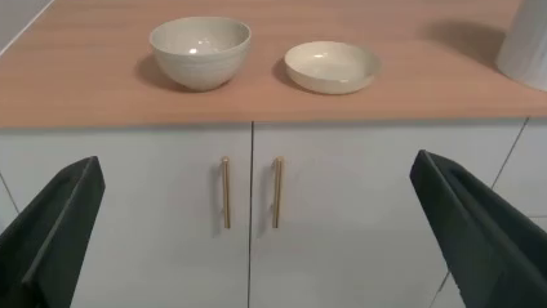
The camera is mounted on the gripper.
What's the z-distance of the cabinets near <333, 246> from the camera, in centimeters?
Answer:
approx. 75.9 cm
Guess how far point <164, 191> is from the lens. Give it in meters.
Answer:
approx. 0.638 m
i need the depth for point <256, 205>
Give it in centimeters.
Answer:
approx. 68.4 cm
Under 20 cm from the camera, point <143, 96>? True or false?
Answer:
false
